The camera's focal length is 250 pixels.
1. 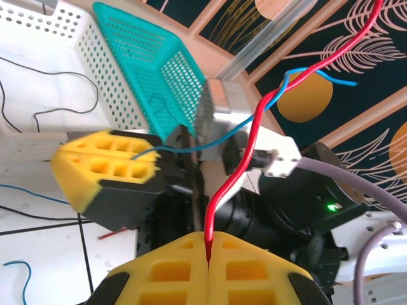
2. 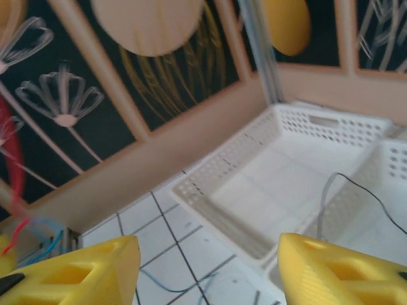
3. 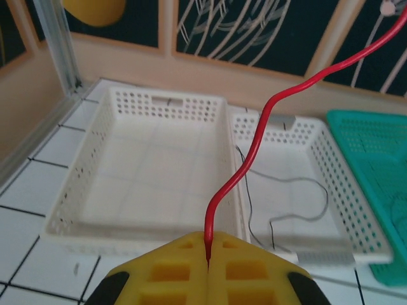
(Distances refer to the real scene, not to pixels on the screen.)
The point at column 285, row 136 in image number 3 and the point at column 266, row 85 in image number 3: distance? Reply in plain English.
Straight-line distance, the point at column 285, row 136 in image number 3 to the point at column 266, row 85 in image number 3: 14.7 cm.

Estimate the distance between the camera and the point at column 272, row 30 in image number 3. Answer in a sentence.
The point at column 272, row 30 in image number 3 appears at a camera distance of 52.3 cm.

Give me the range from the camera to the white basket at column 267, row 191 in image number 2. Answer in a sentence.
Measured from the camera, the white basket at column 267, row 191 in image number 2 is 50.3 cm away.

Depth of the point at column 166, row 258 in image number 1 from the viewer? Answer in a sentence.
The distance from the camera to the point at column 166, row 258 in image number 1 is 7.2 cm.

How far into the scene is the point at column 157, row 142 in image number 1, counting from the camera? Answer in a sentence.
The point at column 157, row 142 in image number 1 sits 18.6 cm from the camera.

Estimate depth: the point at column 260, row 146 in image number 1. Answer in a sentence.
The point at column 260, row 146 in image number 1 is at a depth of 14.2 cm.

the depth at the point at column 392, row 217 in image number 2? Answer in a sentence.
Looking through the camera, the point at column 392, row 217 in image number 2 is about 36.5 cm away.

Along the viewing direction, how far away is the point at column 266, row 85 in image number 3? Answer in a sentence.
The distance from the camera to the point at column 266, row 85 in image number 3 is 61.5 cm.

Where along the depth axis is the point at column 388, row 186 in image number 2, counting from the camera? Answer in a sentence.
The point at column 388, row 186 in image number 2 sits 40.2 cm from the camera.

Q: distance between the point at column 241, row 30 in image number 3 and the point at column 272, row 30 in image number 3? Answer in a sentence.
Taking depth into account, the point at column 241, row 30 in image number 3 and the point at column 272, row 30 in image number 3 are 6.5 cm apart.

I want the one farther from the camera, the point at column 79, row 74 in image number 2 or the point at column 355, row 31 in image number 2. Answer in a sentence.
Comparing how far the point at column 79, row 74 in image number 2 and the point at column 355, row 31 in image number 2 are from the camera, the farther is the point at column 79, row 74 in image number 2.

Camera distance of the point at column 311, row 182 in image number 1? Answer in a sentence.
The image puts the point at column 311, row 182 in image number 1 at a depth of 17.9 cm.

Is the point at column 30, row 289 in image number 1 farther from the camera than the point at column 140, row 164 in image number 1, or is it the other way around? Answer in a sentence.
Between the point at column 30, row 289 in image number 1 and the point at column 140, row 164 in image number 1, the object deeper in the scene is the point at column 30, row 289 in image number 1.

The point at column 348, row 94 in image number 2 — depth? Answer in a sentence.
The point at column 348, row 94 in image number 2 is at a depth of 57.9 cm.

